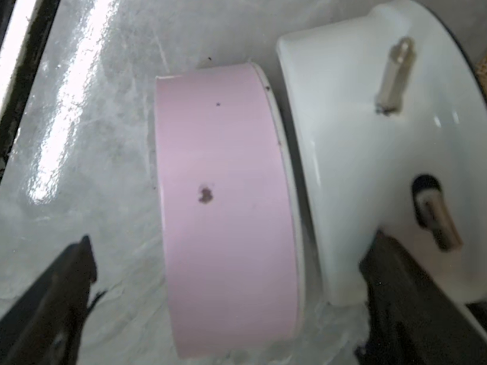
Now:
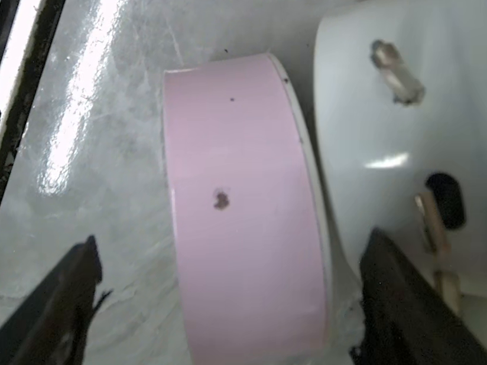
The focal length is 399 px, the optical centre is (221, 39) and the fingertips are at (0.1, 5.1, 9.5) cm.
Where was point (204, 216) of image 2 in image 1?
[190, 209]
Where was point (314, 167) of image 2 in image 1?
[290, 168]
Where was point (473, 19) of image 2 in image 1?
[432, 42]
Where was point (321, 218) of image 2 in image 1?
[295, 214]
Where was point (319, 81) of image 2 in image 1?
[294, 88]
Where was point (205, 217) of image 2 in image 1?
[191, 210]
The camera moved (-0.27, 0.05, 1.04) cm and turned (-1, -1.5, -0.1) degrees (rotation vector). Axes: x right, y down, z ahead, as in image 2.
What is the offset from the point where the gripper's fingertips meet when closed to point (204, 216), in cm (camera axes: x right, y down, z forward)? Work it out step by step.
Match in image 1: (190, 209)
Lens distortion: small
Corrected for the turn = (190, 209) rotated by (1, 1.5, 0.1) degrees = (200, 201)
Shift in y = 201 − 216 = -15 px
Pixels from centre = 201 − 39 = 162 px
Depth = (focal length × move down − pixels from centre × move ahead) / shift = (399 × 0.05 − 162 × 1.04) / (-15) = (19.95 − 168.48) / (-15) = -148.53 / (-15) = 9.9 cm
Right of the camera ≈ -0.4 cm
Down from the camera ≈ 4.1 cm
From the fingertips = (right, down, depth) − fingertips = (-0.4, 4.1, 9.9) − (0.1, 5.1, 9.5) = (-0.5, -1.0, 0.4) cm
Would the fingertips close on that exact spot? maybe
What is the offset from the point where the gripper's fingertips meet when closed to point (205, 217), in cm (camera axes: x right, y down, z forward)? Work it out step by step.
Match in image 1: (191, 210)
Lens distortion: small
Corrected for the turn = (191, 210) rotated by (1, 1.5, 0.1) degrees = (201, 202)
Shift in y = 202 − 217 = -15 px
Pixels from centre = 202 − 39 = 163 px
Depth = (focal length × move down − pixels from centre × move ahead) / shift = (399 × 0.05 − 163 × 1.04) / (-15) = (19.95 − 169.52) / (-15) = -149.57 / (-15) = 10.0 cm
Right of the camera ≈ -0.4 cm
Down from the camera ≈ 4.2 cm
From the fingertips = (right, down, depth) − fingertips = (-0.4, 4.2, 10.0) − (0.1, 5.1, 9.5) = (-0.5, -0.9, 0.5) cm
Would the fingertips close on that exact spot? maybe
